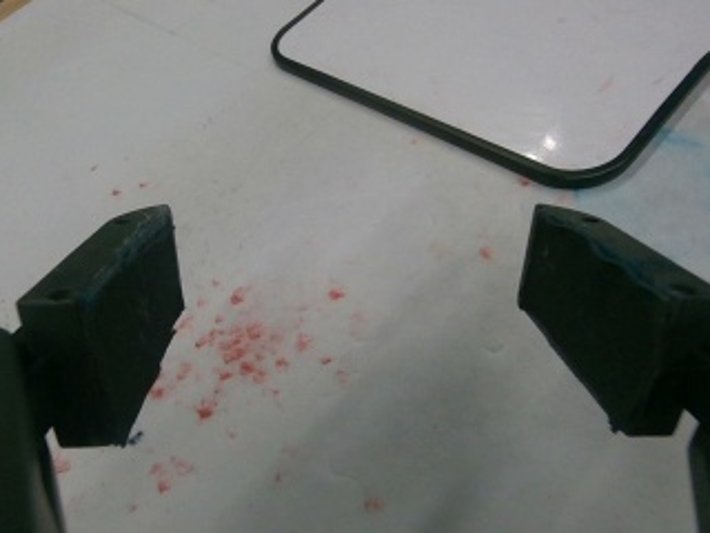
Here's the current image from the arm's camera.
The spot at <635, 116> lies at roughly 15 cm from the camera.
From the lens, the spot at <442, 105> is about 17 cm away.
In terms of distance to the camera, between the spot at <347, 343> and the spot at <602, 494> the larger belongs to the spot at <347, 343>.
The depth of the spot at <500, 383> is 12 cm.
Of the spot at <109, 340> and the spot at <200, 447>, the one farther from the camera is the spot at <200, 447>.
